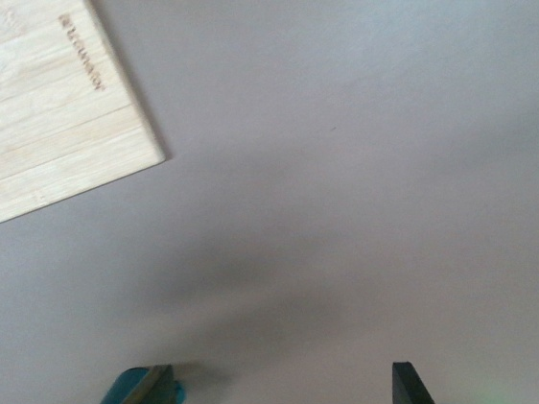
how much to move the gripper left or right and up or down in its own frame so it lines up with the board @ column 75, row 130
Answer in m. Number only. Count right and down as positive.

-0.23, -0.14

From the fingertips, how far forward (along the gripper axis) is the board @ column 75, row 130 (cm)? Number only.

23

